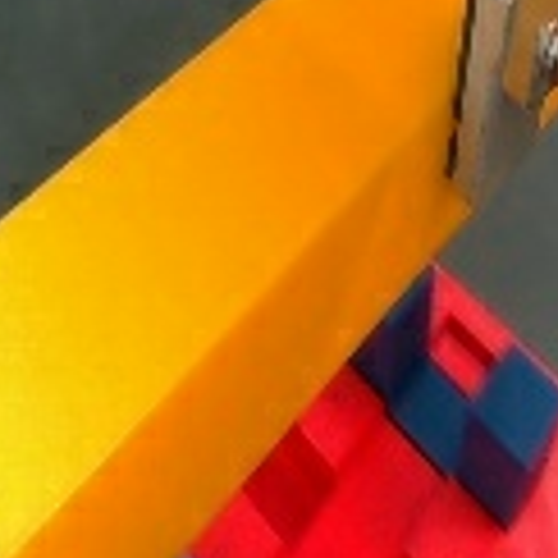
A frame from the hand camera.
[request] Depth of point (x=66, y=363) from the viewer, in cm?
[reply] Depth: 11.8 centimeters.
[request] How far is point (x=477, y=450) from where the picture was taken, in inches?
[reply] 11.5 inches, roughly.
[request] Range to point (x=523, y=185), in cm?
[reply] Approximately 45.3 centimeters.
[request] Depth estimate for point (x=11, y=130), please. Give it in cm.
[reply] The camera is 42.2 centimeters from point (x=11, y=130).
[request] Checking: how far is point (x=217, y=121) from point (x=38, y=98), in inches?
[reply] I'd say 12.6 inches.
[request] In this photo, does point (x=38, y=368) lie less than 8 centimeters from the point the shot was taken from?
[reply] No
